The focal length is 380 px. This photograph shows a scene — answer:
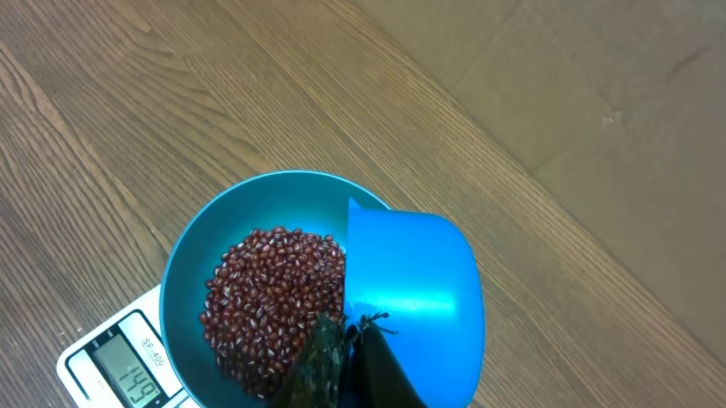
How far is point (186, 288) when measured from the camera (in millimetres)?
234

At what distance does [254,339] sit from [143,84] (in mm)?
288

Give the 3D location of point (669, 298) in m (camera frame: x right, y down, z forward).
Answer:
(0.362, 0.111, 0.446)

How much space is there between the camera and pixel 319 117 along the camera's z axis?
1.384ft

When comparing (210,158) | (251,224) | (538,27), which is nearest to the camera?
(251,224)

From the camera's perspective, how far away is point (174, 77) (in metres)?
0.389

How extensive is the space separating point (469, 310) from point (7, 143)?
1.318 ft

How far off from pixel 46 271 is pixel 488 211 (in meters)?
0.420

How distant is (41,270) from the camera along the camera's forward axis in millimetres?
284

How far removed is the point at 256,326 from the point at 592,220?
411mm

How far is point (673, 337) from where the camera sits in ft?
1.427

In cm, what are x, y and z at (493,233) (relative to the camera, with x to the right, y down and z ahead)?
(14.6, 3.3, 42.4)

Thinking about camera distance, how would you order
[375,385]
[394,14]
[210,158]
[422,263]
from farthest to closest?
[394,14], [210,158], [422,263], [375,385]

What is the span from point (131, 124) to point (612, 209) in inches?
20.61

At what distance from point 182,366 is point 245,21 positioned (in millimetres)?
399

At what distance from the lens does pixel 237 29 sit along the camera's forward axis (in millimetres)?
441

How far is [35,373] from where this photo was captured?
0.849 ft

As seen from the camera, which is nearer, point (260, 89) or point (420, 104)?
point (260, 89)

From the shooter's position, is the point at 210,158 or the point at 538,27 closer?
the point at 210,158

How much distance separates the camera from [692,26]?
30.8cm

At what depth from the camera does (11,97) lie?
0.331 meters

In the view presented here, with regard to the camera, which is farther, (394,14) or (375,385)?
(394,14)

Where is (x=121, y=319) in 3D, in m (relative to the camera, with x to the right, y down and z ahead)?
(-0.177, 0.084, 0.270)
